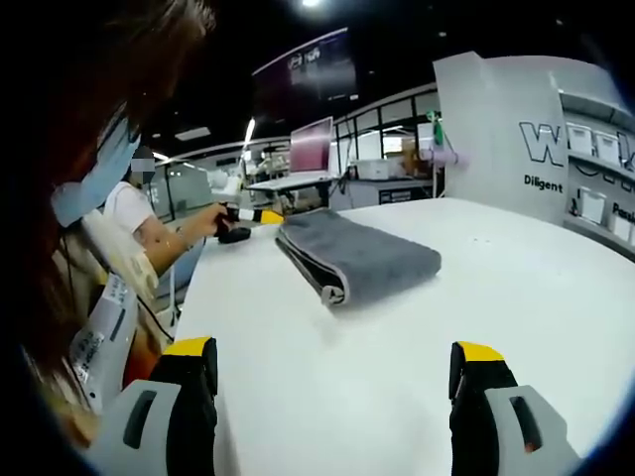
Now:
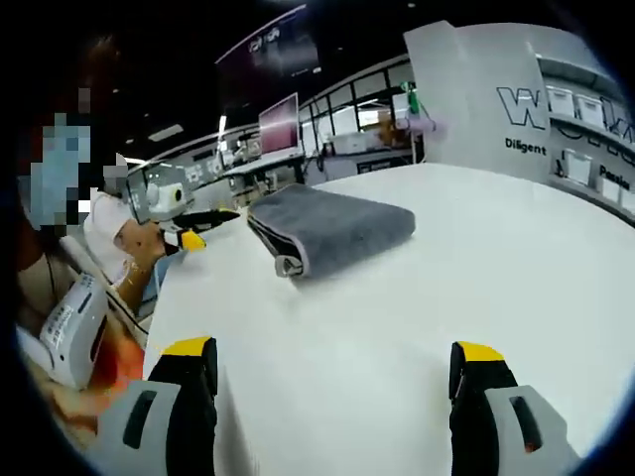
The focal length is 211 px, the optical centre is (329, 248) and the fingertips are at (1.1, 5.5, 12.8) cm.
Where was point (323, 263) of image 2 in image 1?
[360, 293]
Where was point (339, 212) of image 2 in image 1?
[372, 246]
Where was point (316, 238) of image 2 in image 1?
[358, 272]
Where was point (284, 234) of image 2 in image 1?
[325, 263]
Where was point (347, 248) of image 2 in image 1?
[384, 283]
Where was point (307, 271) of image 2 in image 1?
[347, 300]
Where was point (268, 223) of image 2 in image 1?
[304, 248]
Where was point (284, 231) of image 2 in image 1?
[324, 260]
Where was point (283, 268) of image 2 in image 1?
[328, 297]
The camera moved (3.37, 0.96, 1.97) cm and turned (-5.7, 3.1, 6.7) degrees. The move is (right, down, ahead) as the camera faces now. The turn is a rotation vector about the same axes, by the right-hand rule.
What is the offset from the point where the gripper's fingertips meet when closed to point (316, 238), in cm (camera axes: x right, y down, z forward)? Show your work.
Same point in image 1: (358, 272)
Lens distortion: small
With the camera's turn undone = (358, 272) rotated by (5.7, -3.1, -6.7) degrees = (348, 248)
Disparity in x = 348 − 316 = 32 px
Pixels from centre = 348 − 329 = 19 px
Depth = (focal length × move right − pixels from centre × move ahead) ÷ disparity = (211 × 3.37 − 19 × 1.97) ÷ 32 = (711.07 − 37.43) ÷ 32 = 673.64 ÷ 32 = 21.1 cm
Right of the camera = (x − centre x) × depth ÷ focal length = (316 − 329) × 21.1 ÷ 211 = -1.3 cm
Down from the camera = (y − centre y) × depth ÷ focal length = (238 − 248) × 21.1 ÷ 211 = -1.0 cm
From the fingertips = (right, down, depth) − fingertips = (-1.3, -1.0, 21.1) − (1.1, 5.5, 12.8) = (-2.4, -6.5, 8.3) cm
If I closed now, would that point be between the fingertips? no
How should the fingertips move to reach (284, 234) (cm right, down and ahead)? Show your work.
Same point in image 1: (325, 263)
Lens distortion: small
With the camera's turn undone = (325, 263) rotated by (5.7, -3.1, -6.7) degrees = (314, 243)
Disparity in x = 314 − 284 = 30 px
Pixels from centre = 314 − 329 = -15 px
Depth = (focal length × move right − pixels from centre × move ahead) ÷ disparity = (211 × 3.37 − (-15) × 1.97) ÷ 30 = (711.07 − (-29.55)) ÷ 30 = 740.62 ÷ 30 = 24.7 cm
Right of the camera = (x − centre x) × depth ÷ focal length = (284 − 329) × 24.7 ÷ 211 = -5.3 cm
Down from the camera = (y − centre y) × depth ÷ focal length = (234 − 248) × 24.7 ÷ 211 = -1.6 cm
From the fingertips = (right, down, depth) − fingertips = (-5.3, -1.6, 24.7) − (1.1, 5.5, 12.8) = (-6.4, -7.1, 11.9) cm
If I closed now, would that point be between the fingertips? no
